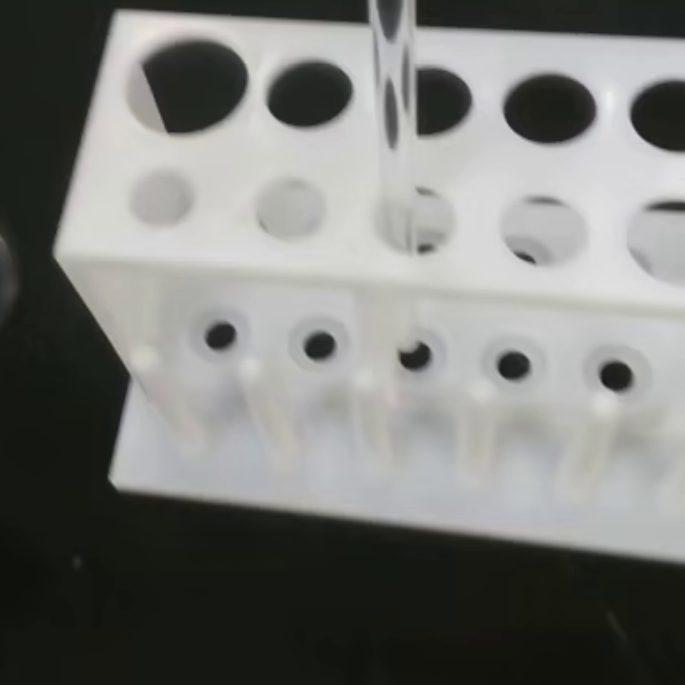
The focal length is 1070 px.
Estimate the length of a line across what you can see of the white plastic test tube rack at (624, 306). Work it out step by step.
True span ≈ 13.2 cm
Edge pixels: (448, 530), (474, 31)
Span in pixels = √((474 - 448)² + (530 - 31)²) = 500 px
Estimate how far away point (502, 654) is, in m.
0.281
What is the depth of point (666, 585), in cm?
28.5
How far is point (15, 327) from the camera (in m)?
0.336
